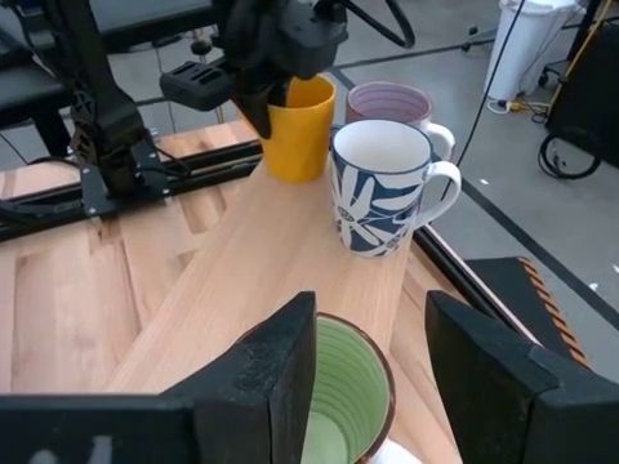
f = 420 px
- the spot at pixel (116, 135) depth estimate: 1.9 ft
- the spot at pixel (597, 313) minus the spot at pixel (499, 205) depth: -1.5 ft
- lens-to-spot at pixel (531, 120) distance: 8.7 ft
